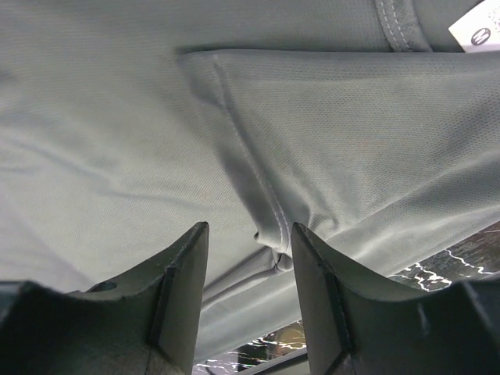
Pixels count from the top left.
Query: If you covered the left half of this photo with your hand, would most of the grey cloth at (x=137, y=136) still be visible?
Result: no
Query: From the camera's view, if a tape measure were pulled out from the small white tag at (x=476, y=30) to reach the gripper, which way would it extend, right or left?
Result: left
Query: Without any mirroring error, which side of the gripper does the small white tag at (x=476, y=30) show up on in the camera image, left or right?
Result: right
